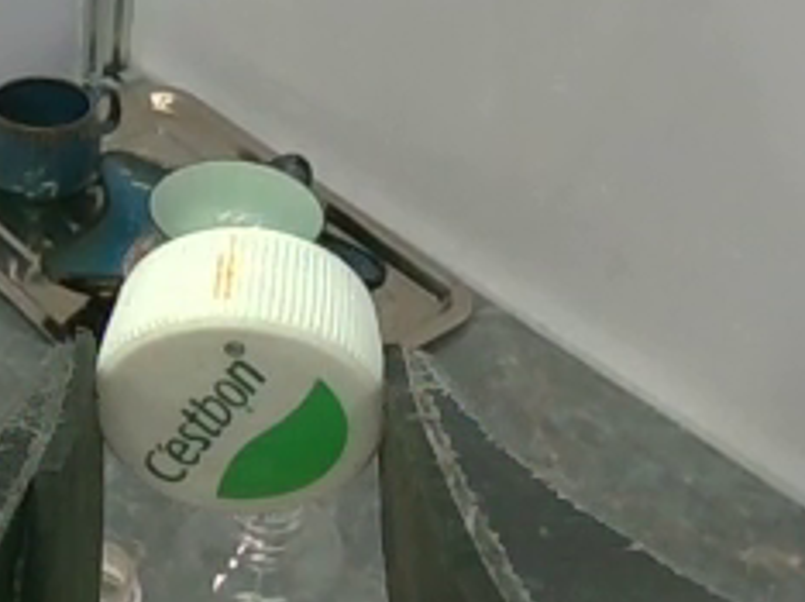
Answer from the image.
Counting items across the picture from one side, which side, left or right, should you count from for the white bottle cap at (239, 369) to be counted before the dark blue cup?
right
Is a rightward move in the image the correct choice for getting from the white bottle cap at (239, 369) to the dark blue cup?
no
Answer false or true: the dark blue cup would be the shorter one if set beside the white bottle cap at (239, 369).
false
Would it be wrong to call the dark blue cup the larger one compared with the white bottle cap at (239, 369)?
no
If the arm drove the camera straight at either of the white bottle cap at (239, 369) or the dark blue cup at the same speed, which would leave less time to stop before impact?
the white bottle cap
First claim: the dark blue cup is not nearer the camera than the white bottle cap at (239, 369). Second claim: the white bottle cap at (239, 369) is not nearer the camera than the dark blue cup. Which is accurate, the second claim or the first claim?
the first claim
